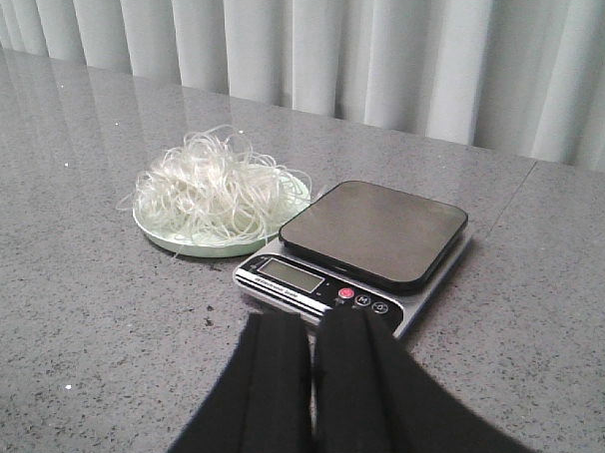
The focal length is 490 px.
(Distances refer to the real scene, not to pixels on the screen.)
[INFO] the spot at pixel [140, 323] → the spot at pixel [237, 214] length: 13.1 cm
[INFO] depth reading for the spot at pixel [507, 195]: 58.2 cm
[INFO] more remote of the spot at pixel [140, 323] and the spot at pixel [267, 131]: the spot at pixel [267, 131]
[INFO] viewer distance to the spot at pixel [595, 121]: 63.8 cm
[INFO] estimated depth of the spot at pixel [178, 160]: 50.7 cm
